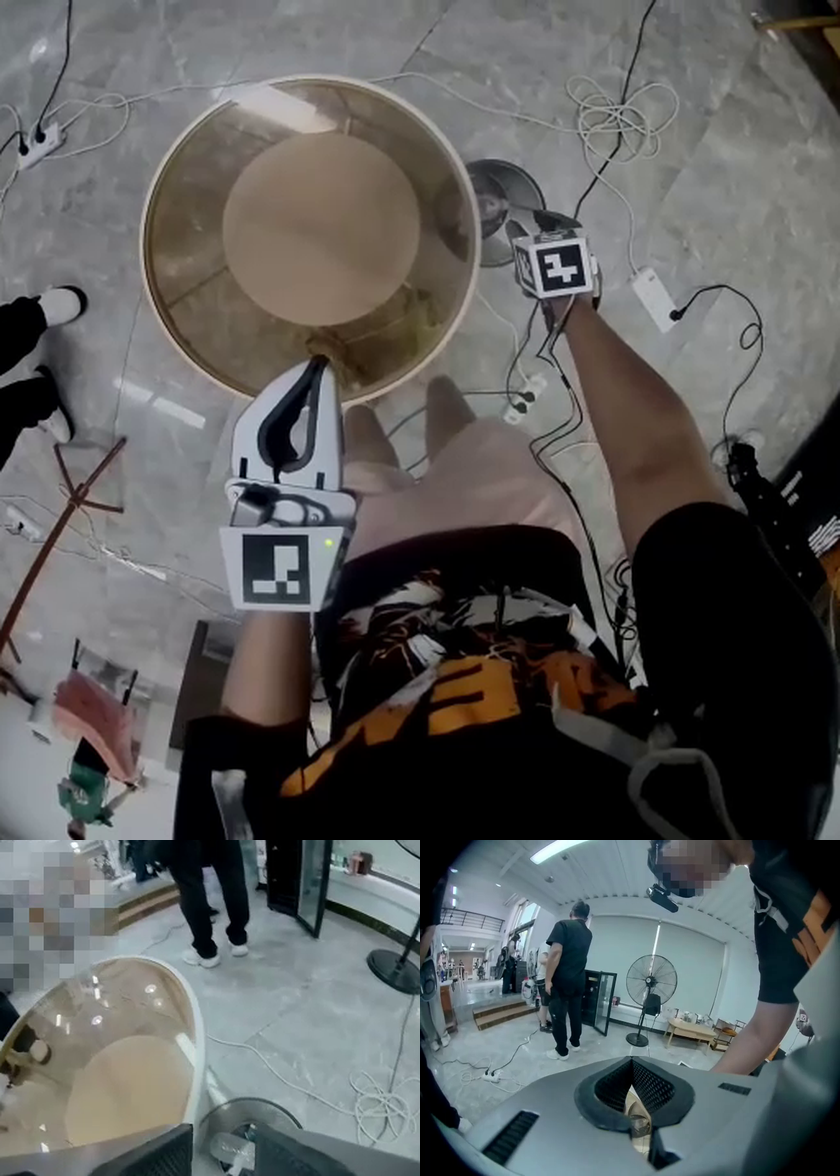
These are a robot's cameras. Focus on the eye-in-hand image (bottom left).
Q: The surface at (111, 954) to the surface at (378, 923), how far? Answer in a sentence.
A: The distance is about 2.355 metres.
Q: the surface at (394, 1038) vs the surface at (111, 954), which is further away
Tell me briefly.
A: The surface at (111, 954), I'd say.
Q: What's the camera depth reading for the surface at (234, 860)? Tell me briefly.
A: Estimated at 0.829 metres.
Q: How far away from the viewer does the surface at (378, 923) sit? Tell me briefly.
A: About 1.097 metres from the camera.
Q: Could you estimate how far the surface at (312, 964) is from the camera? Tell me briefly.
A: 0.978 metres.
Q: Kindly provide the distance between the surface at (303, 1039) and the surface at (312, 964). Tell me briefly.
A: Just about 0.537 metres.
Q: Camera distance of the surface at (239, 920)? Answer in a sentence.
A: Its depth is about 1.031 metres.
